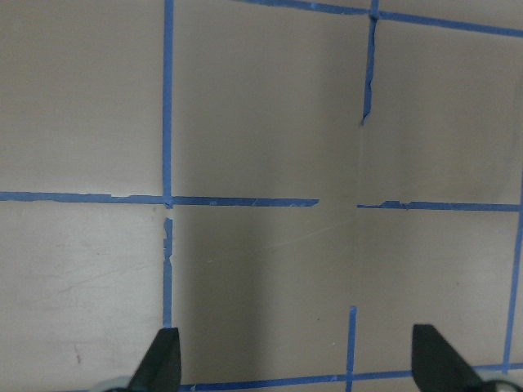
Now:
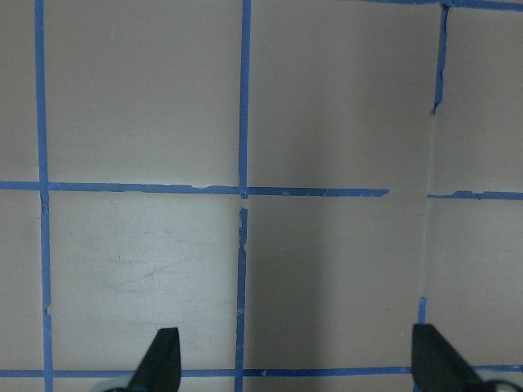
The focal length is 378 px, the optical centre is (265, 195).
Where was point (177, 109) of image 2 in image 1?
[95, 114]
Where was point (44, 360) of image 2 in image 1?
out of view
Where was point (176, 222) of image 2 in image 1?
[95, 234]
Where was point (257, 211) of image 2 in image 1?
[184, 221]
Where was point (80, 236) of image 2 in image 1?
out of view
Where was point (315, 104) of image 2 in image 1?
[243, 112]
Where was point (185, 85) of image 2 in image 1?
[103, 88]
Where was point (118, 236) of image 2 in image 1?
[29, 249]
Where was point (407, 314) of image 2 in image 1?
[338, 323]
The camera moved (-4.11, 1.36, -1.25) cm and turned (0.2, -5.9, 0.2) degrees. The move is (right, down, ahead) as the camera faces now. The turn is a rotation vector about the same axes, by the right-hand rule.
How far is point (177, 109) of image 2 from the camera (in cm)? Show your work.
Same point in image 1: (95, 114)
Lens distortion: small
Without the rotation = (95, 114) rotated by (-0.2, 5.9, -0.2) degrees = (140, 119)
Parallax in x = 140 − 177 = -37 px
Pixels from centre = 140 − 265 = -125 px
Depth = (focal length × move right − pixels from centre × move ahead) ÷ parallax = (378 × (-4.11) − (-125) × (-1.25)) ÷ (-37) = (-1553.58 − 156.25) ÷ (-37) = -1709.83 ÷ (-37) = 46.2 cm
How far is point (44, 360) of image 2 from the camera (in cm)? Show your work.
Same point in image 1: out of view, so can't triangulate
Depth ≈ 47.5 cm
